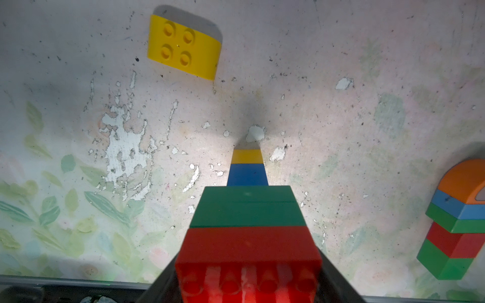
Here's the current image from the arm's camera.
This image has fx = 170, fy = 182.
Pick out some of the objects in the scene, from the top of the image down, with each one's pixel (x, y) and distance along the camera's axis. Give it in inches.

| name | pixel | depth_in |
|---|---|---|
| yellow toy block | [171, 44] | 5.4 |
| yellow toy block | [239, 156] | 6.8 |
| green toy block | [253, 206] | 3.5 |
| red toy block | [259, 264] | 2.5 |

